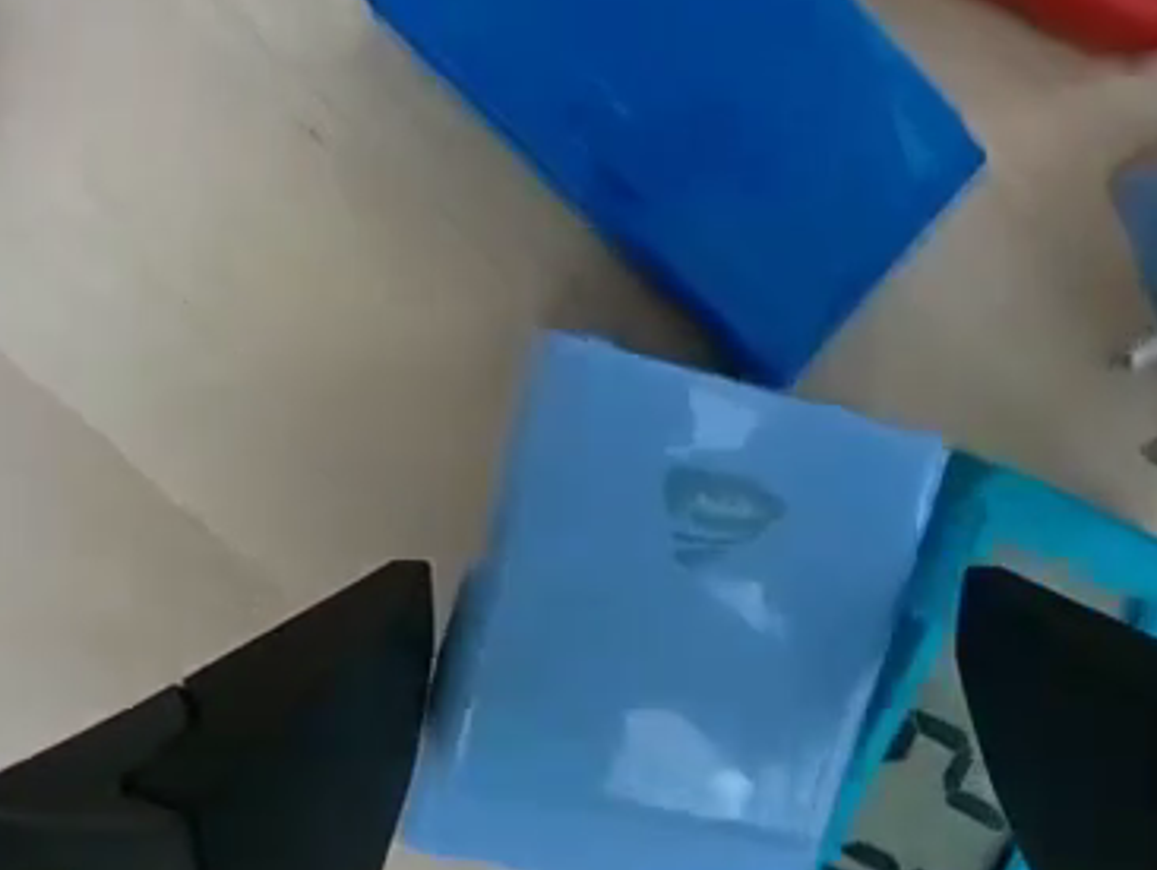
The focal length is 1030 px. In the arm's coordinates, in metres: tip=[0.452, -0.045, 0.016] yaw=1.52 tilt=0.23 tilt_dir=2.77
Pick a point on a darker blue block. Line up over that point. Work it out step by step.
Darker blue block: pixel (668, 102)
Where the gripper would land: (691, 606)
Offset right in the image ≈ -0.002 m
Offset up in the image ≈ 0.052 m
Image right, in the arm's axes = (cos(yaw), sin(yaw)) = (cos(1.52), sin(1.52)) = (0.051, 0.999)
Image up, in the arm's axes = (-sin(yaw), cos(yaw)) = (-0.999, 0.051)
Move = offset right × image right + offset up × image up = -0.002 × (0.051, 0.999) + 0.052 × (-0.999, 0.051) = (-0.052, 0.001) m
New position = tip + move = (0.452, -0.045) + (-0.052, 0.001) = (0.400, -0.044) m
Length of the move = √((-0.052)² + 0.001²) = 0.052 m
Lined up before moving (within 0.02 m)? 0.052 ≥ 0.02, so no
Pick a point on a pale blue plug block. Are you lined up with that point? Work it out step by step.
Pale blue plug block: pixel (668, 659)
Where the gripper would land: (691, 606)
Offset right in the image ≈ -0.004 m
Offset up in the image ≈ -0.002 m
Image right, in the arm's axes = (cos(yaw), sin(yaw)) = (cos(1.52), sin(1.52)) = (0.051, 0.999)
Image up, in the arm's axes = (-sin(yaw), cos(yaw)) = (-0.999, 0.051)
Move = offset right × image right + offset up × image up = -0.004 × (0.051, 0.999) + (-0.002) × (-0.999, 0.051) = (0.002, -0.004) m
New position = tip + move = (0.452, -0.045) + (0.002, -0.004) = (0.454, -0.049) m
Length of the move = √(0.002² + (-0.004)²) = 0.004 m
Lined up (within 0.02 m)? 0.004 < 0.02, so yes
